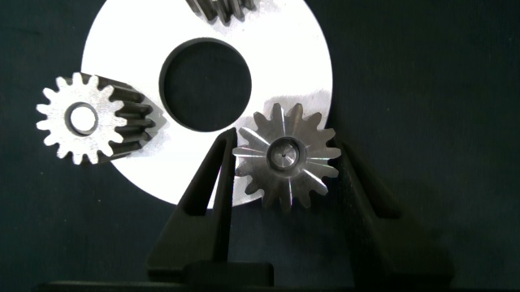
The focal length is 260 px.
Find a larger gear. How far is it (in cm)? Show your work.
Location: (286, 155)
Edges: (284, 210), (288, 112)
Span in pixels = sqrt((288 - 284)**2 + (210 - 112)**2) = 98 px
True span ~ 3.9 cm
Distance from the camera = focal length * true span / span in pixels = 260 * 3.9 / 98 = 10.3 cm
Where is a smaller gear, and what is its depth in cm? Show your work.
Location: (96, 122)
Edges: (95, 75), (95, 163)
Span in pixels = 163 - 75 = 88 px
True span ~ 4.0 cm
Distance from the camera = focal length * true span / span in pixels = 260 * 4.0 / 88 = 11.8 cm
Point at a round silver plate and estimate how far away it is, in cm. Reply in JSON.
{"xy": [141, 28], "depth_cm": 14.3}
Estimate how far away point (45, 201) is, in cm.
16.0
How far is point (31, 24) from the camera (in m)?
0.15
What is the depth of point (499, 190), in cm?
15.4
